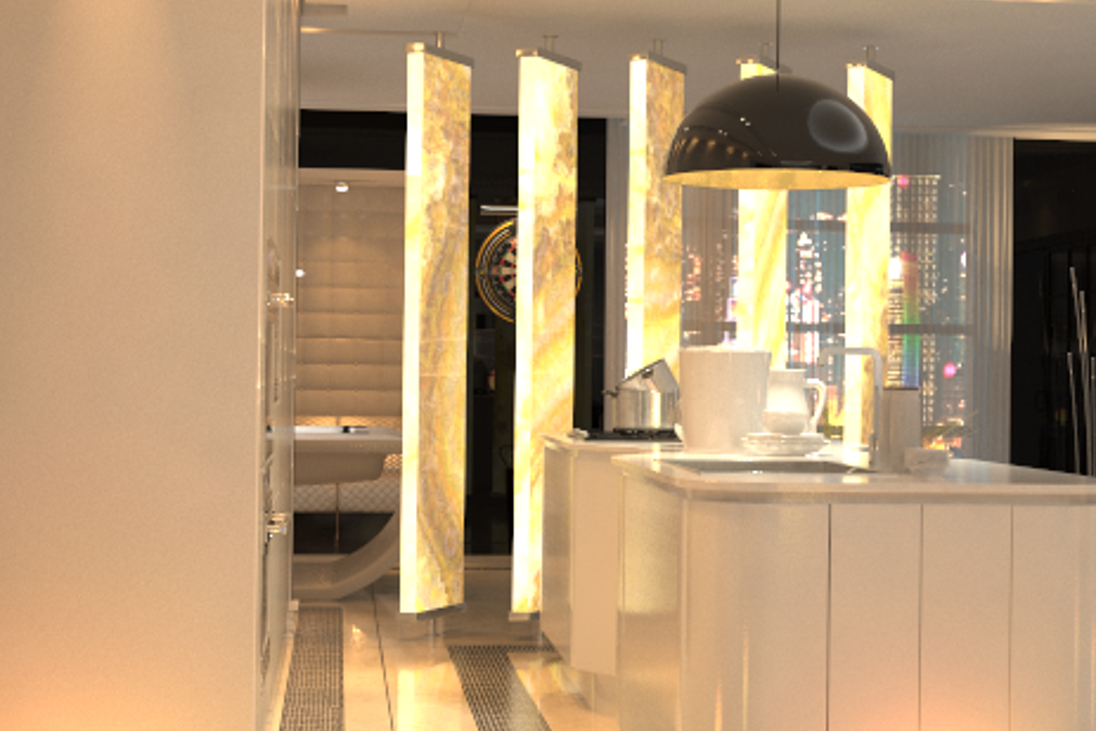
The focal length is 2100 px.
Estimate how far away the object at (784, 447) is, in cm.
616.6
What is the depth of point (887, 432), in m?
5.19
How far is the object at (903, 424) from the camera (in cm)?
512.2
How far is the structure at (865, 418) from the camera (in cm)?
533.8
